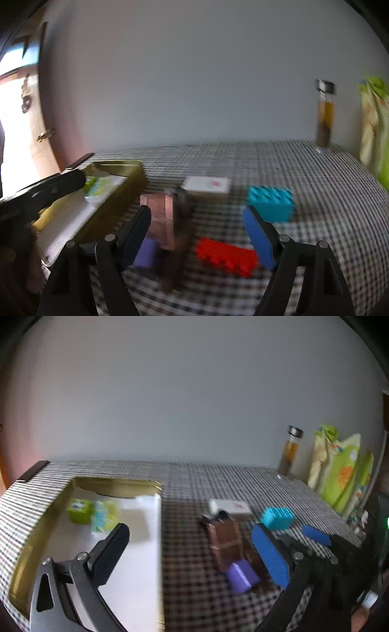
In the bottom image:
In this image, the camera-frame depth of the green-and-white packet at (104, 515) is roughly 20.1 centimetres.
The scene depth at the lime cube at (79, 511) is 18.6 centimetres.
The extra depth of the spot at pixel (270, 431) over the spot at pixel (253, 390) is 8.8 centimetres.
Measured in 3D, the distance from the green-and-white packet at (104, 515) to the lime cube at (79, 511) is 4.7 centimetres.
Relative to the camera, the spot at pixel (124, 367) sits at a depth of 32.5 centimetres.
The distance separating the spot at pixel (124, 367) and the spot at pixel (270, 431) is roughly 57.6 centimetres.
